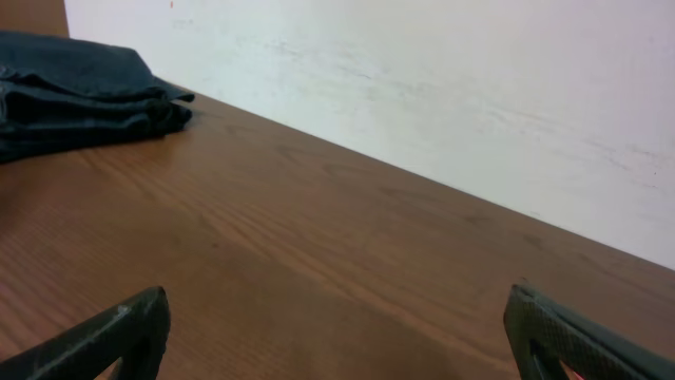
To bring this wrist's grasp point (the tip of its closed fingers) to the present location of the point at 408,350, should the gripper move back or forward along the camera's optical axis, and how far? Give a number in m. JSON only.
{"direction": "forward", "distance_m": 0.201}

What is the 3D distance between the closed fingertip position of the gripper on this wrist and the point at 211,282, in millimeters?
256

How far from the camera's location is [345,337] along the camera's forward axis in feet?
0.971

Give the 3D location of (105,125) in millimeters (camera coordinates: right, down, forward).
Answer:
(-312, -87, 464)

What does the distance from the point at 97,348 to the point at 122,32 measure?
93.7 centimetres

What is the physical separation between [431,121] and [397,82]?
8.8 centimetres

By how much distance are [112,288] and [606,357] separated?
1.098 feet

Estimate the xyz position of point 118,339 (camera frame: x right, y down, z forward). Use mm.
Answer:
(-47, 33, 74)

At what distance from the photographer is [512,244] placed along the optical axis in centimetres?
48.2

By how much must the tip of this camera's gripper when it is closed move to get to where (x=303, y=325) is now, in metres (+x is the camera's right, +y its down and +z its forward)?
(-0.027, 0.084, 0.202)

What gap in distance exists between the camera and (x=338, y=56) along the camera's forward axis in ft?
1.982

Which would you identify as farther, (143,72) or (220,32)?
(220,32)

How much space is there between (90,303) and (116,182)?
0.191 metres

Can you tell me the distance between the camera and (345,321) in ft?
1.019

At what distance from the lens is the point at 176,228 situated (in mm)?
370

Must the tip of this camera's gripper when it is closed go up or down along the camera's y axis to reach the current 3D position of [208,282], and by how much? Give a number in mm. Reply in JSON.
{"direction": "down", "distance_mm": 52}

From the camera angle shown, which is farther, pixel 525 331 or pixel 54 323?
pixel 54 323

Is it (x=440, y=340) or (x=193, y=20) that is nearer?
(x=440, y=340)

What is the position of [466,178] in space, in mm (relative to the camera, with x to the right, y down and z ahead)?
(228, -17, 589)

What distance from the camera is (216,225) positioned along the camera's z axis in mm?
387

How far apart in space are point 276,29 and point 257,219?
0.397 meters

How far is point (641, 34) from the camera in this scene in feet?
1.425

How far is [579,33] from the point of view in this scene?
1.502ft

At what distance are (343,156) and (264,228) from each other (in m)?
0.263

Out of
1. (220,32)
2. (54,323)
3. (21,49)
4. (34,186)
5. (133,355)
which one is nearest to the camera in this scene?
(133,355)

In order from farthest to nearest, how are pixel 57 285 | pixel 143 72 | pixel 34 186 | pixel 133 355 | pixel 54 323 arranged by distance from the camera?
1. pixel 143 72
2. pixel 34 186
3. pixel 57 285
4. pixel 54 323
5. pixel 133 355

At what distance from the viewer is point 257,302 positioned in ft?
1.011
